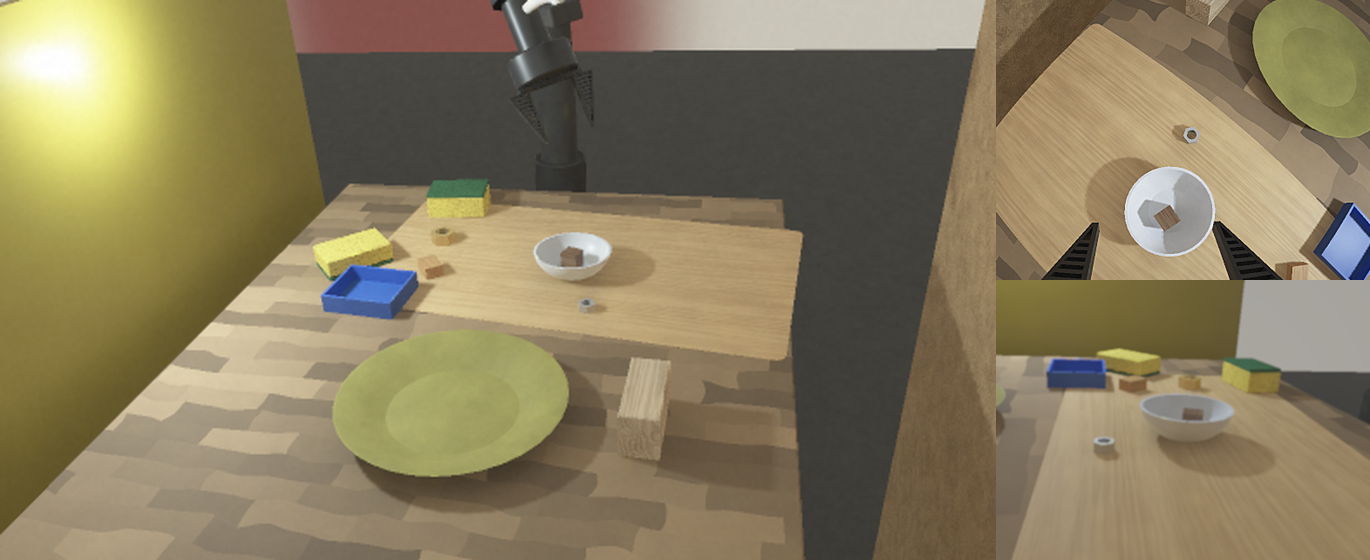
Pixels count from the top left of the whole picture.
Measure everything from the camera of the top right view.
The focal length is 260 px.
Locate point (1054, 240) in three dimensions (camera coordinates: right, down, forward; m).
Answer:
(-0.174, 0.138, 0.307)

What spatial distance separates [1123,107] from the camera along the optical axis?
1.161 ft

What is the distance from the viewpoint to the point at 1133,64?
0.370 meters

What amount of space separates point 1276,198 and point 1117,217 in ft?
0.694

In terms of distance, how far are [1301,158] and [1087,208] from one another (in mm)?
302

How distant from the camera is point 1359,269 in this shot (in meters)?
0.306

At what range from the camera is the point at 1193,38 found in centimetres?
38.3

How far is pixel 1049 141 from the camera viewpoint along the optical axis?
13.37 inches

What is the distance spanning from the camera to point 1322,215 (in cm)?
32.7

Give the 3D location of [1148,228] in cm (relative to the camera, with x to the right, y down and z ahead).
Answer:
(-4.0, 11.0, 30.9)

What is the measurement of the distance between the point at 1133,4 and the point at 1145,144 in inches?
9.67

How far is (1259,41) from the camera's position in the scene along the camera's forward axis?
14.29 inches

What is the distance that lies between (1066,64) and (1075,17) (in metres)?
0.373

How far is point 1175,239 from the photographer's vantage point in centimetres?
30.5
